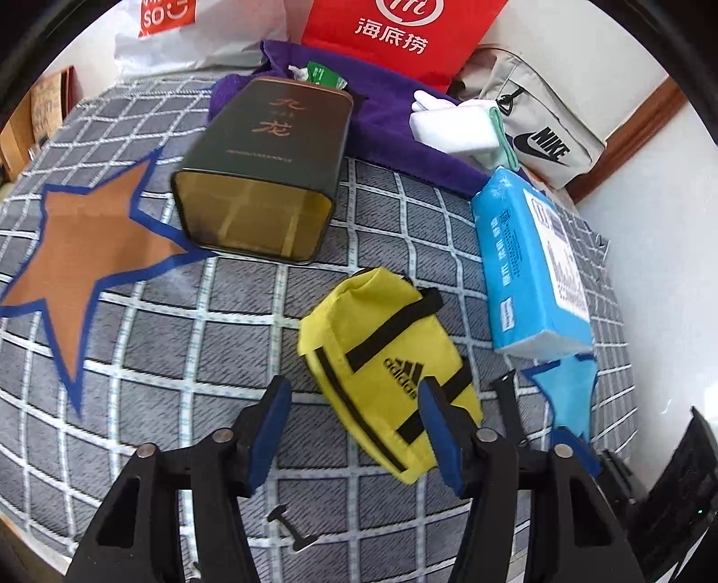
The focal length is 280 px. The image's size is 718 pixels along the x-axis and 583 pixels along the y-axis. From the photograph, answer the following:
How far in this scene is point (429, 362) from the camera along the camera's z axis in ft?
0.475

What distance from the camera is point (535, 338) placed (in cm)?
15.3

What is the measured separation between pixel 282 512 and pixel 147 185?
22.3 centimetres

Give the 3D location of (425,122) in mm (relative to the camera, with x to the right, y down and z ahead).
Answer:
(67, -179, 211)

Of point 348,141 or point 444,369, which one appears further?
point 348,141

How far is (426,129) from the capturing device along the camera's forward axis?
213 millimetres

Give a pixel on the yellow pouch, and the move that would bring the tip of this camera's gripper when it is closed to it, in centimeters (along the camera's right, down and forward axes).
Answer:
(382, 358), offset (1.4, -1.1, 0.6)

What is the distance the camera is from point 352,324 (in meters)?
0.131

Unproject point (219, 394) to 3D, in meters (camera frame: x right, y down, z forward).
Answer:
(-0.065, 0.040, 0.118)

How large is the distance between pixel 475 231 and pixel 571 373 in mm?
177

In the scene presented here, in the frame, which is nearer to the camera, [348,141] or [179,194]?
[179,194]

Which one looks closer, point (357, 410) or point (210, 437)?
point (210, 437)

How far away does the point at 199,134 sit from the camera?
0.547 ft

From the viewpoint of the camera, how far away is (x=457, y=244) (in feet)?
0.719

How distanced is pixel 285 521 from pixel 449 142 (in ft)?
1.023

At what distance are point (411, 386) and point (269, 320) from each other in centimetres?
8.2

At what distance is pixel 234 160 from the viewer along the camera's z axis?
9.8cm

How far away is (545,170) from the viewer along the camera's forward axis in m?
0.375
